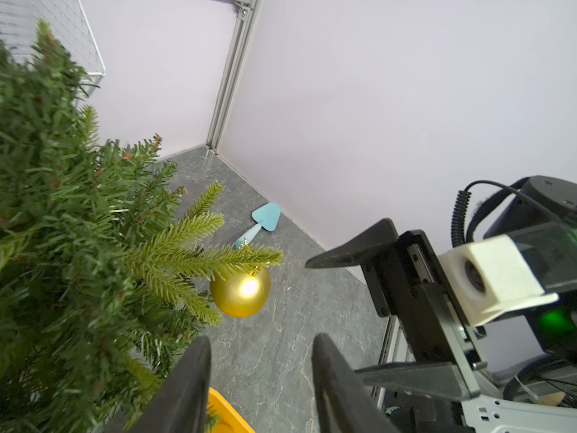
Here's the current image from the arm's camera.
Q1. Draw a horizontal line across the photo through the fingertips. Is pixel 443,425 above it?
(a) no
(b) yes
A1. a

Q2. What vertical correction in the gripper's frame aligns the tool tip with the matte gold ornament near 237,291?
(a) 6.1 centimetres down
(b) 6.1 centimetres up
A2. a

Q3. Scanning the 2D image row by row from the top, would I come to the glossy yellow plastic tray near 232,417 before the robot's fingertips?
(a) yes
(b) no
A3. b

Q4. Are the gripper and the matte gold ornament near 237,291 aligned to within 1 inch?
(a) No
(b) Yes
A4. a

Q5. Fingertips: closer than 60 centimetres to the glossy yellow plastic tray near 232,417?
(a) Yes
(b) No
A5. a

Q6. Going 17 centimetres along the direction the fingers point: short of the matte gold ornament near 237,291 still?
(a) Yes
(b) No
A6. b

